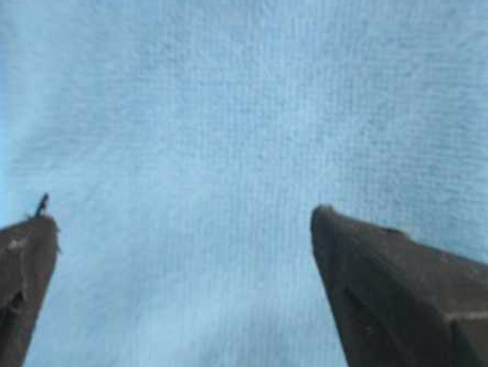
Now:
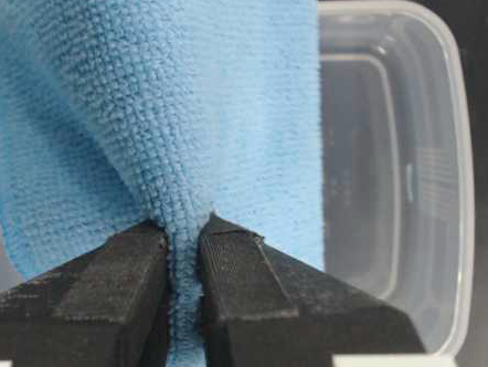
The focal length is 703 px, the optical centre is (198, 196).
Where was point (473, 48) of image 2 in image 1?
out of view
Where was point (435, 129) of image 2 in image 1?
out of view
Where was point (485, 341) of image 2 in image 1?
out of view
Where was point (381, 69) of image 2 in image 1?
out of view
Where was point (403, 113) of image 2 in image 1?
out of view
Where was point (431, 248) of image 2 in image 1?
out of view
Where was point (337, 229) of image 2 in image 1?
out of view
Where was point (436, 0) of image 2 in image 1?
out of view
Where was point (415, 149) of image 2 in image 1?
out of view
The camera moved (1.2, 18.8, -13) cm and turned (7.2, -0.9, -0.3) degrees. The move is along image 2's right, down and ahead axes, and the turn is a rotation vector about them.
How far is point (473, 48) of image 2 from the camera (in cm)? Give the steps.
In image 1: out of view, so can't triangulate
Depth ≈ 32.0 cm
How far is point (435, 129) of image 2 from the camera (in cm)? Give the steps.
In image 1: out of view, so can't triangulate
Depth ≈ 30.6 cm
